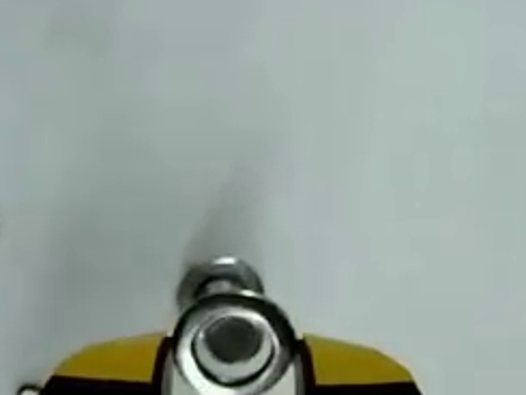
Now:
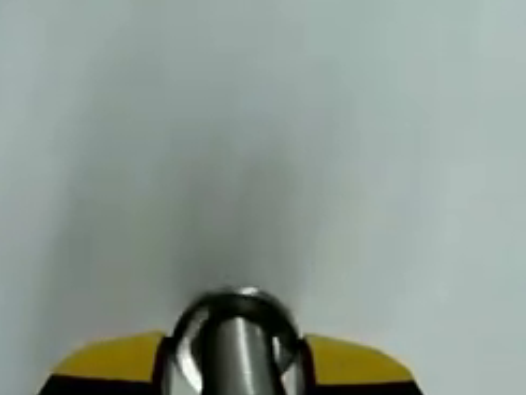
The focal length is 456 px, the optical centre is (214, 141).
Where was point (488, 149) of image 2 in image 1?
[416, 171]
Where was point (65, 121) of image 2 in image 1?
[99, 145]
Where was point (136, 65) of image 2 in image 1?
[153, 105]
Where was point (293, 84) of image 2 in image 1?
[267, 122]
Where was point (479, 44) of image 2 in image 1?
[411, 91]
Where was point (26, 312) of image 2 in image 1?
[62, 291]
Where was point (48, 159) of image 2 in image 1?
[85, 173]
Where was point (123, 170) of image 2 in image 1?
[142, 182]
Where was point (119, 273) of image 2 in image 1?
[137, 259]
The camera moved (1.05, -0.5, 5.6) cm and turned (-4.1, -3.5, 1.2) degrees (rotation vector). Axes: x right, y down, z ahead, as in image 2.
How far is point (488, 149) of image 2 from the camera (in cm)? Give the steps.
In image 1: (416, 171)
Lens distortion: too large to triangulate
Estimated depth ≈ 14.8 cm
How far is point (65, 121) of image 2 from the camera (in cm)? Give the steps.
In image 1: (99, 145)
Lens distortion: too large to triangulate
Estimated depth ≈ 14.9 cm
